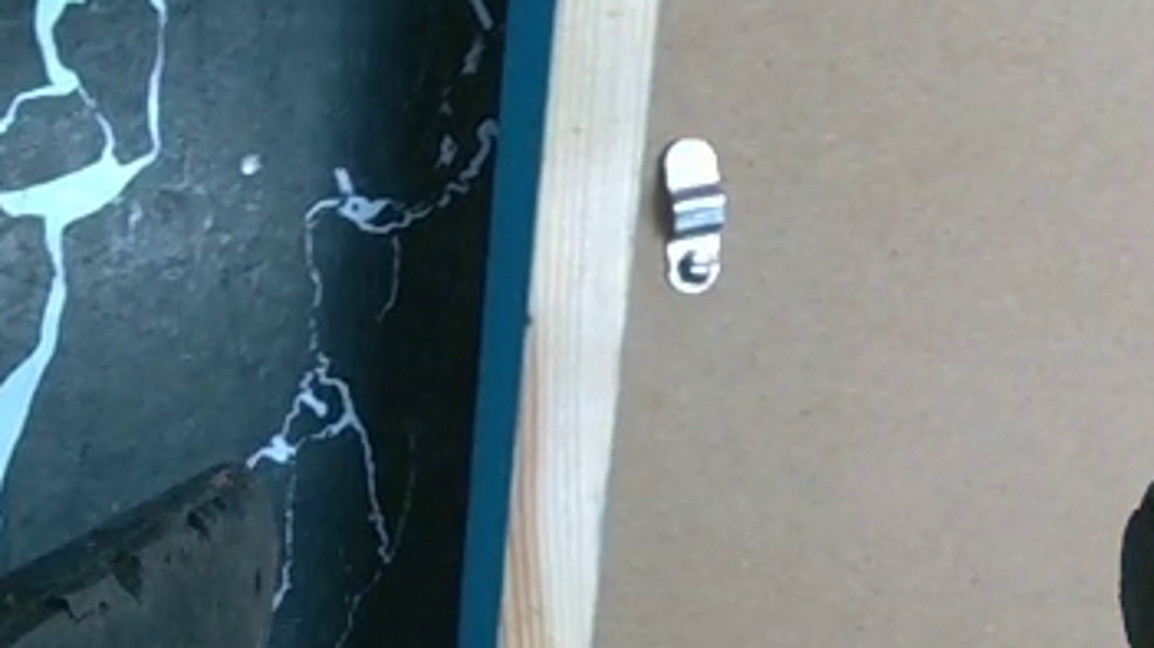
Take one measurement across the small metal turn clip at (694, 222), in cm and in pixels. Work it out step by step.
Physical span ≈ 2.2 cm
Opposite edges: (689, 139), (699, 290)
Apparent span = √((699 - 689)² + (290 - 139)²) = 151 px
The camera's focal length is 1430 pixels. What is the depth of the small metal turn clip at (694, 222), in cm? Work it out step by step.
Distance = focal length × physical span / apparent span = 1430 × 2.2 / 151 = 20.8 cm
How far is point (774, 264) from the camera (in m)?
0.215
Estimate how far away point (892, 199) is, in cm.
22.1
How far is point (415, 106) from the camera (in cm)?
21.0
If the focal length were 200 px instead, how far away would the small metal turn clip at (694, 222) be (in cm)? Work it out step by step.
Distance = focal length × physical span / apparent span = 200 × 2.2 / 151 = 2.9 cm
